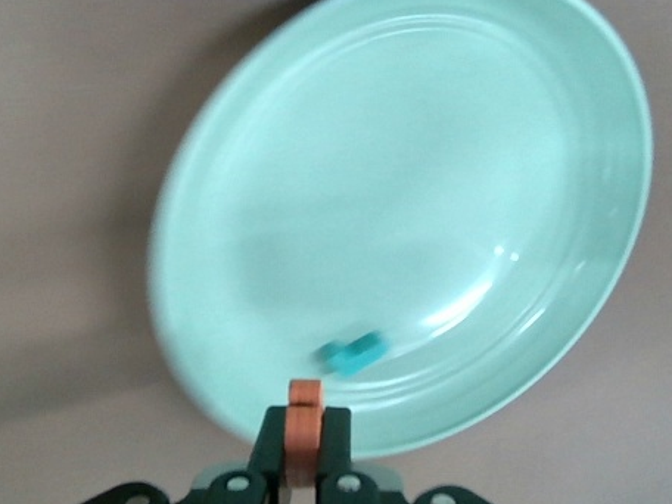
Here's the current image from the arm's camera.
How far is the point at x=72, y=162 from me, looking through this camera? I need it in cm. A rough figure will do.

18 centimeters

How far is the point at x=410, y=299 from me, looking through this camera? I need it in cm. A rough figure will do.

24 centimeters

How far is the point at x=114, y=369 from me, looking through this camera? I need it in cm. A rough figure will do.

22 centimeters

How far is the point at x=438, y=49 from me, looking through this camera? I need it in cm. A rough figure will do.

19 centimeters

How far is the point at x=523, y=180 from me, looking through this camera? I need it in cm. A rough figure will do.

23 centimeters

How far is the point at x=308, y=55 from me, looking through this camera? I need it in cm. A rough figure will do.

17 centimeters

